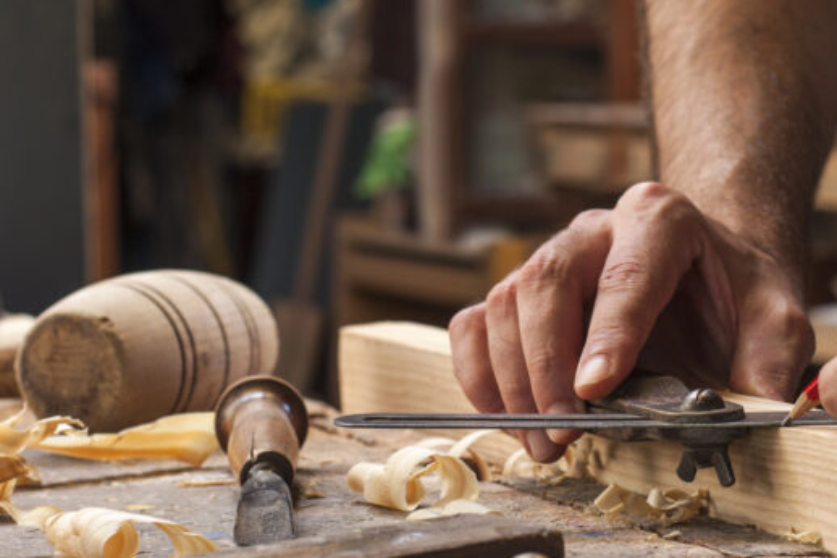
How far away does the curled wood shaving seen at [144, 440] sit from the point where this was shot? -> 72.0cm
